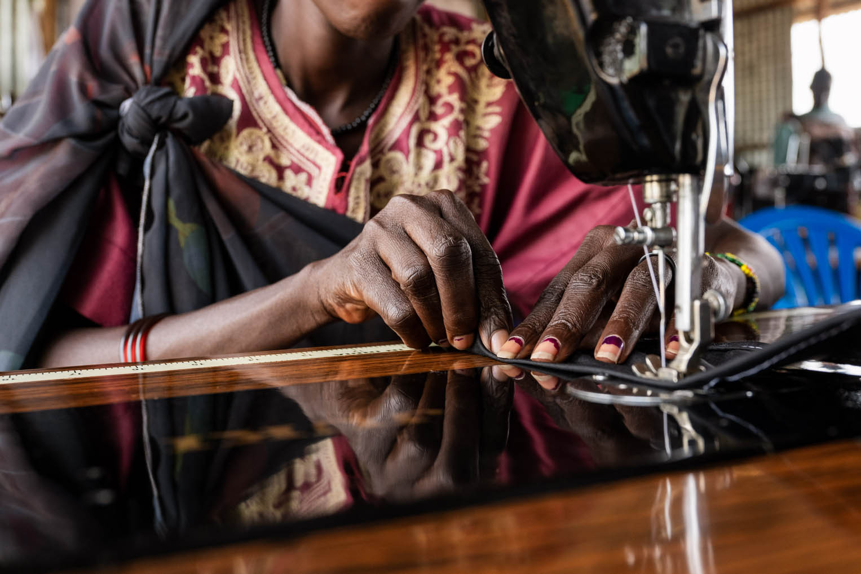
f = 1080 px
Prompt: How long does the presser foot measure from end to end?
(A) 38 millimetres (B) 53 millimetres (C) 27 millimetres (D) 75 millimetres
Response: A

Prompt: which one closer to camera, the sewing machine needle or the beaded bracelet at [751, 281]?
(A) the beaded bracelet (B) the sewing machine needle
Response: B

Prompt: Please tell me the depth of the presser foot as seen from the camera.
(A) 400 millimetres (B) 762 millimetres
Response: A

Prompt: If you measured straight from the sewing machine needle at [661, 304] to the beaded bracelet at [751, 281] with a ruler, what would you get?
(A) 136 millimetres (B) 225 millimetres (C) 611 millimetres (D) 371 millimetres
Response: B

